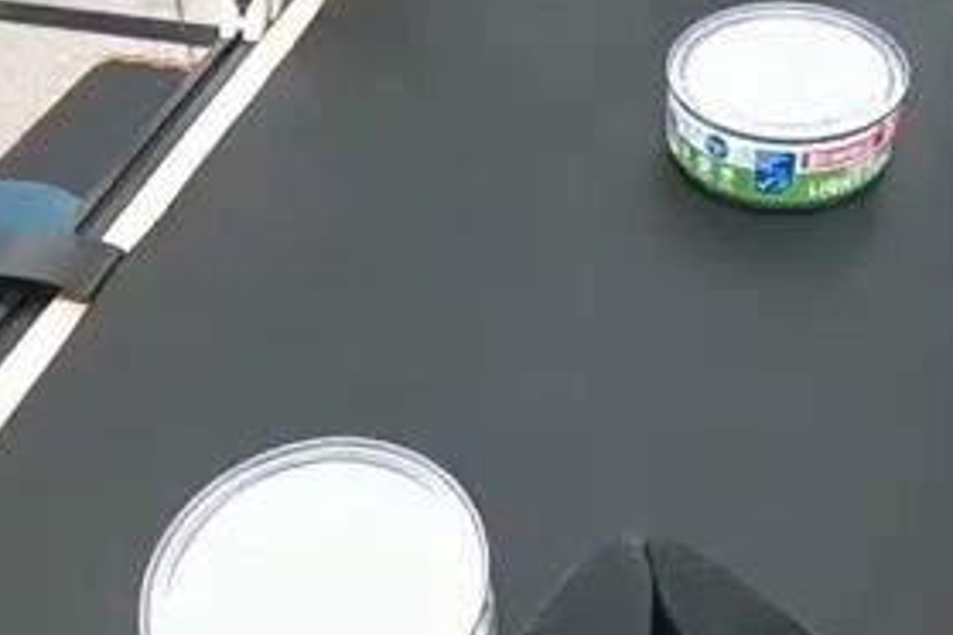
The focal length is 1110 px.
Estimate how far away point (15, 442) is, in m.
0.35
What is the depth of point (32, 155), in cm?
179.2
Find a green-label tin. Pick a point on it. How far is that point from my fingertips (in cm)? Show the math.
Where the fingertips would meet: pixel (652, 581), depth ≈ 10.9 cm
Green-label tin: pixel (787, 73), depth ≈ 39.5 cm
Forward = object depth - fingertip depth = 39.5 - 10.9 = 28.6 cm
Right of the fingertips ≈ 7.6 cm
Down from the fingertips ≈ -13.3 cm
Straight-line distance = sqrt(forward^2 + right^2 + down^2) = sqrt(28.6^2 + 7.6^2 + (-13.3)^2) = 32.4 cm
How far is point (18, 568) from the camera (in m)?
0.32
